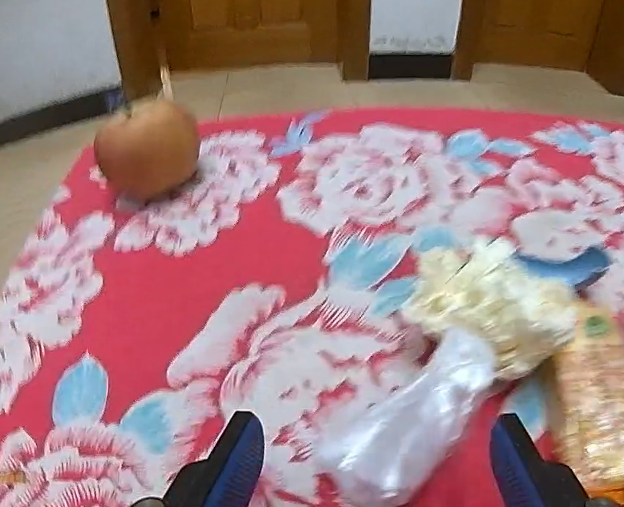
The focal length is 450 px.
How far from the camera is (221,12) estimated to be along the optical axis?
1740mm

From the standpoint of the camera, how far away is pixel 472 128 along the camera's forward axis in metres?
0.339

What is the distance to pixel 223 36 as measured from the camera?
5.934 feet

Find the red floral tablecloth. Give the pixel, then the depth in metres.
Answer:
(167, 295), 0.228 metres

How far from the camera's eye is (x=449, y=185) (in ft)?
0.925

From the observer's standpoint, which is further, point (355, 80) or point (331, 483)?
point (355, 80)

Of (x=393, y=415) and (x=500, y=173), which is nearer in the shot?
(x=393, y=415)

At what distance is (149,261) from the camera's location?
0.813ft

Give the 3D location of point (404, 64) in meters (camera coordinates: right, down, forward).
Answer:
(0.348, -0.779, 1.697)

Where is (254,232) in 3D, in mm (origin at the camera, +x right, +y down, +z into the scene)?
(-33, -12, 259)

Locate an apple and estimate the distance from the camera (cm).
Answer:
[147, 149], 25.7 cm

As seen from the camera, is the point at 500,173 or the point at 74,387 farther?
the point at 500,173

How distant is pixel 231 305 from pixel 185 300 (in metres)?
0.026

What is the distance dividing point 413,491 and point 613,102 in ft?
7.337

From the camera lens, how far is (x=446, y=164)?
30.0 centimetres

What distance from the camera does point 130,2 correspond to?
142.1 cm

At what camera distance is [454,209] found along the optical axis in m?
0.264

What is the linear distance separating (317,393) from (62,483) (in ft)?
0.399

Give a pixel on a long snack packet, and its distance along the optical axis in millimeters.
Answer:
(603, 404), 142 millimeters

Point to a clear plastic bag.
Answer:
(410, 428)

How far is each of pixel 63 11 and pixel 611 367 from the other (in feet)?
6.272
